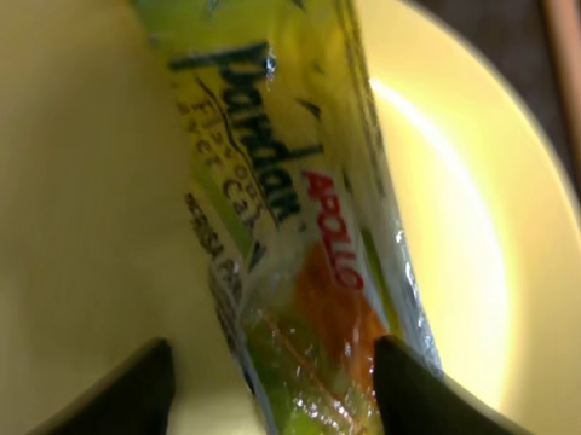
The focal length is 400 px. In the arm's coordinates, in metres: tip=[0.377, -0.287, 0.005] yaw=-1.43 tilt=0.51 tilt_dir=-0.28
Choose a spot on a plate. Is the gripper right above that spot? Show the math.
Plate: at (41, 260)
Going straight down, the gripper lands at: (265, 356)
Gap right in the image: about -0.052 m
Gap up in the image: about 0.023 m
Image right, in the arm's axes = (cos(yaw), sin(yaw)) = (cos(-1.43), sin(-1.43)) = (0.140, -0.990)
Image up, in the arm's axes = (-sin(yaw), cos(yaw)) = (0.990, 0.140)
Move = gap right * image right + gap up * image up = -0.052 * (0.140, -0.990) + 0.023 * (0.990, 0.140) = (0.015, 0.055) m
Goal = tip + move = (0.377, -0.287) + (0.015, 0.055) = (0.392, -0.232) m
Distance to move = sqrt(0.015^2 + 0.055^2) = 0.057 m
Lined up (within 0.02 m)? 0.057 >= 0.02, so no
